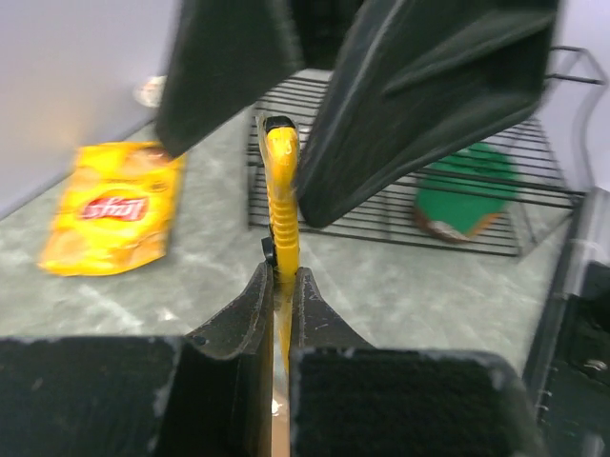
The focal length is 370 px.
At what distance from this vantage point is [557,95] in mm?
645

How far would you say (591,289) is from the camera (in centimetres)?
56.4

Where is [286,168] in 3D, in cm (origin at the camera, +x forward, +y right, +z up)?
(10.5, -0.5, 1.8)

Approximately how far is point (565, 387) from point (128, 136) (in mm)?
766

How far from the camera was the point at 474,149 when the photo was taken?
519 millimetres

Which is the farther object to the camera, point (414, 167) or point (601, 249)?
point (601, 249)

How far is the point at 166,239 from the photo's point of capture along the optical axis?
0.502 m

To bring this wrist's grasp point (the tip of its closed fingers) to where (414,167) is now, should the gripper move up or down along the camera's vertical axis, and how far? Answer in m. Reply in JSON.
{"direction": "up", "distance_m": 0.035}

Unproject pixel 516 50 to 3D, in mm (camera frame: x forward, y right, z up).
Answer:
(101, 58, 49)

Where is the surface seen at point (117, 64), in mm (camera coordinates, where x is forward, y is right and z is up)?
(568, -286, 256)

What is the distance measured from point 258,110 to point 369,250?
1.169 feet

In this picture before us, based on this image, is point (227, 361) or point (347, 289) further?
point (347, 289)

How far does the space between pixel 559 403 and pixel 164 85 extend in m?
0.573

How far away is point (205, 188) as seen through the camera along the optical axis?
600 millimetres

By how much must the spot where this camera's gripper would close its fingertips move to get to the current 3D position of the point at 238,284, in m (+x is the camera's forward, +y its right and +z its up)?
(0.364, -0.083, -0.056)

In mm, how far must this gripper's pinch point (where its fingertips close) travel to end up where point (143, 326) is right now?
387

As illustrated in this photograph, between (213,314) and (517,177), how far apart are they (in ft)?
1.469

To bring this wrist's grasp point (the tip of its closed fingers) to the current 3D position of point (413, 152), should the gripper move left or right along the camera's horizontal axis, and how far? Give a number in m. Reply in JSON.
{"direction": "right", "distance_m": 0.035}

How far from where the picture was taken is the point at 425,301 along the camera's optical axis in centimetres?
53.2

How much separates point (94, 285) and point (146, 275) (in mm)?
65

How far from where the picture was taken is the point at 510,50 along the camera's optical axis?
10.1 centimetres

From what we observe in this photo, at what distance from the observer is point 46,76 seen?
0.486m

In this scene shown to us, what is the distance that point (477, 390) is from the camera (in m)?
0.031

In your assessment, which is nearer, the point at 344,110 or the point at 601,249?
the point at 344,110

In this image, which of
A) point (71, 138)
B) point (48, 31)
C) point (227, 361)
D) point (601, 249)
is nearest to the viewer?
point (227, 361)

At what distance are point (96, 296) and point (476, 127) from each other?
0.506 metres

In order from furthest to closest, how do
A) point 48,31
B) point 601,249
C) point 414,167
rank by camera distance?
point 601,249
point 48,31
point 414,167
